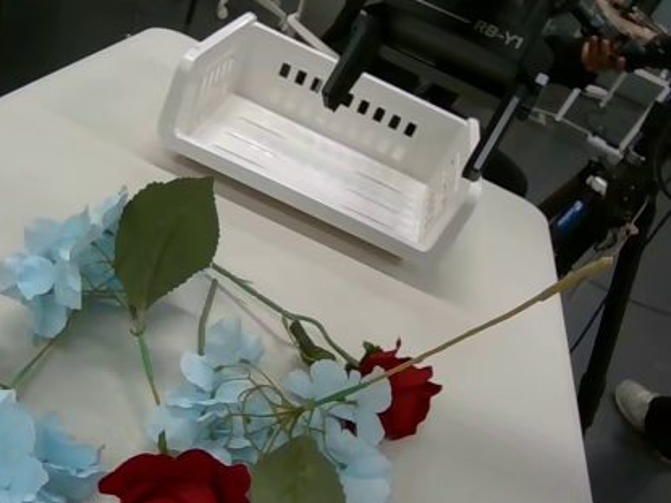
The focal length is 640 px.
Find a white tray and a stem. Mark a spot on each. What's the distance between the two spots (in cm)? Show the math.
White tray: pixel (249, 101), depth ≈ 93.7 cm
Stem: pixel (254, 291), depth ≈ 61.2 cm
Offset across the image ≈ 27.1 cm
Depth offset = 93.7 − 61.2 = 32.5 cm
Total distance = √(offset across the image² + depth offset²) = √(27.1² + 32.5²) = 42.3 cm
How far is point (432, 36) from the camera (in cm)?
39.8
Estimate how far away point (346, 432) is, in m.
0.45
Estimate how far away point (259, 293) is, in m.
0.61
